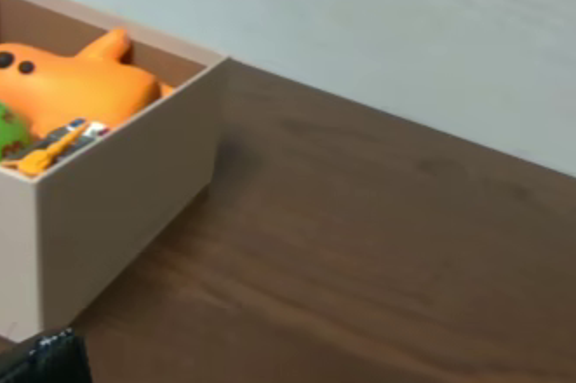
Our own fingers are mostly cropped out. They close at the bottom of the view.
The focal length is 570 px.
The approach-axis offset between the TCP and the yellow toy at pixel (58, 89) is twenty-six centimetres.
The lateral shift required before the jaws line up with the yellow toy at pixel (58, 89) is eighteen centimetres to the left.
